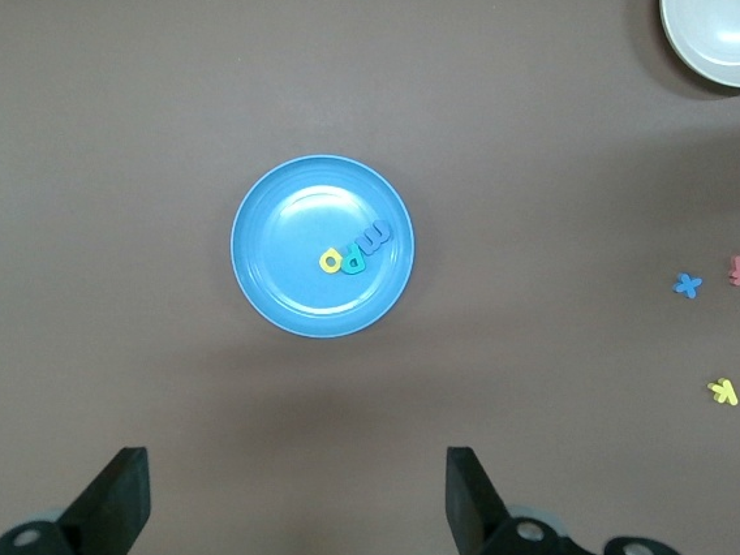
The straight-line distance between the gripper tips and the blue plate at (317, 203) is 42cm.
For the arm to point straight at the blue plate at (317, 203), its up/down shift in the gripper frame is 10cm up.
